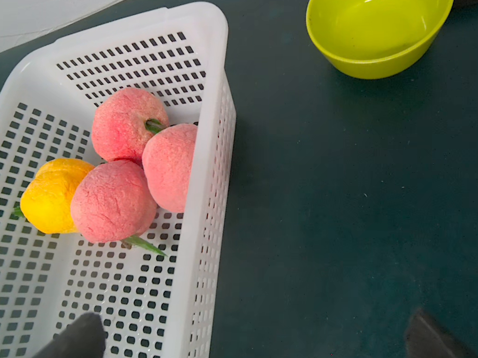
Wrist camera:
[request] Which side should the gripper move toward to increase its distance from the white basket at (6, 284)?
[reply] right
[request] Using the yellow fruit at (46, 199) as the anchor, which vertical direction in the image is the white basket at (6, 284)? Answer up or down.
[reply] down
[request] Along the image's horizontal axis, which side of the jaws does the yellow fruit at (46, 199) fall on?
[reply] left
